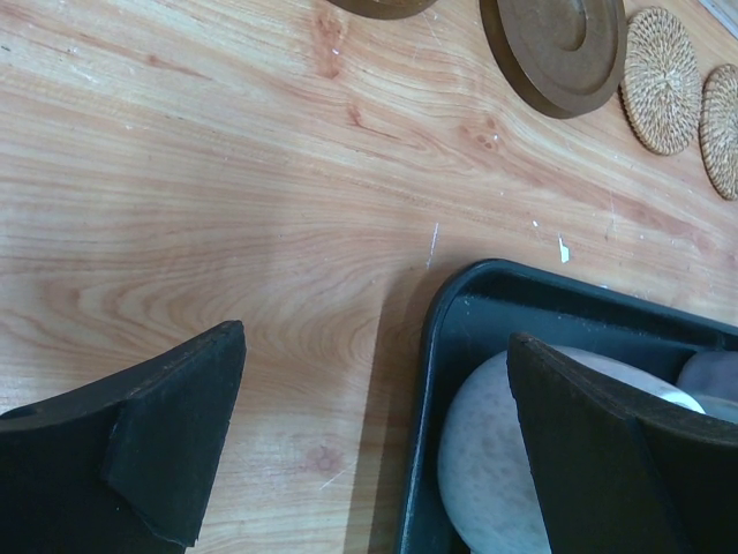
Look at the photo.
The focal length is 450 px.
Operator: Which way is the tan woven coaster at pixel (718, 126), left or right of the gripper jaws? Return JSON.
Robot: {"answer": "right"}
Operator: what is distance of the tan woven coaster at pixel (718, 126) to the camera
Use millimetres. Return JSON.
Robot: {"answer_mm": 338}
